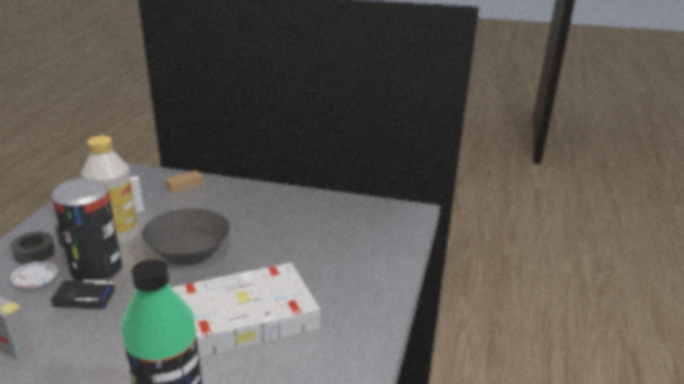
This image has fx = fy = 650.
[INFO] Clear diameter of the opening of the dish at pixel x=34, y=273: 5.1 centimeters
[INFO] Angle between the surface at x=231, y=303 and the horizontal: 0°
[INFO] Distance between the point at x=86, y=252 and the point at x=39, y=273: 9.5 centimeters
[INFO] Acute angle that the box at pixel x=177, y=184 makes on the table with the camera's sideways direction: 36°
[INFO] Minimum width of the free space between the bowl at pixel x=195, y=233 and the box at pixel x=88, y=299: 6.3 centimeters
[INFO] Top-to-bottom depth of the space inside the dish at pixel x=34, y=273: 0.7 centimeters
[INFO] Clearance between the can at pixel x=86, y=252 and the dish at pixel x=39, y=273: 1.5 centimeters
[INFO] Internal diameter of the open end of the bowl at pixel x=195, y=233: 11.7 centimeters
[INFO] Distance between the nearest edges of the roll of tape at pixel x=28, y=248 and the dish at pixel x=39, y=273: 1.2 centimeters
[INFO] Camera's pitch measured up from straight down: 62°
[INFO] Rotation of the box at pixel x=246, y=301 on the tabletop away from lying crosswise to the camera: 23°
